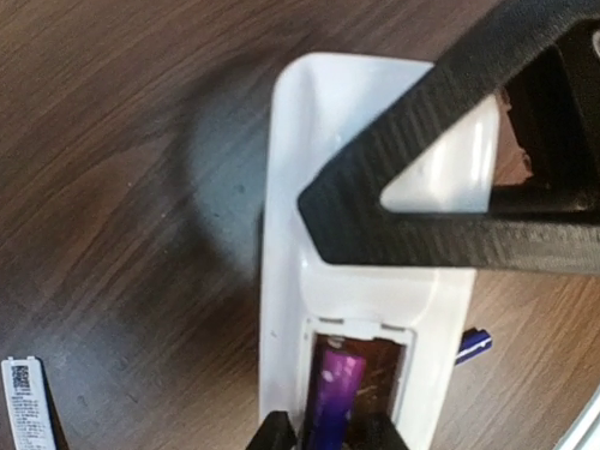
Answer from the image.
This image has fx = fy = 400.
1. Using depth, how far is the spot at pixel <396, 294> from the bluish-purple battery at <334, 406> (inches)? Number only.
1.3
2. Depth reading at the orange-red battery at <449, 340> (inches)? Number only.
Can't see any orange-red battery.
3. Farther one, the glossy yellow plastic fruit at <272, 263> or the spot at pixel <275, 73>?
No glossy yellow plastic fruit in view.
